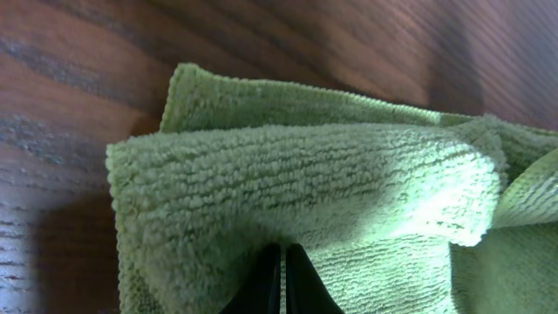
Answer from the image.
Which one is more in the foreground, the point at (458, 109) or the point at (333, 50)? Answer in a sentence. Comparing the point at (458, 109) with the point at (333, 50), the nearer to the camera is the point at (333, 50).
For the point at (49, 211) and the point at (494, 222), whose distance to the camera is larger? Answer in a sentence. In terms of distance to the camera, between the point at (49, 211) and the point at (494, 222) the larger belongs to the point at (494, 222).
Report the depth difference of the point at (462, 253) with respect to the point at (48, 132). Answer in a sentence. Along the optical axis, the point at (462, 253) is offset behind the point at (48, 132) by 2.9 in.
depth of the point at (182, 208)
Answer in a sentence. Seen from the camera, the point at (182, 208) lies at a depth of 2.8 in.
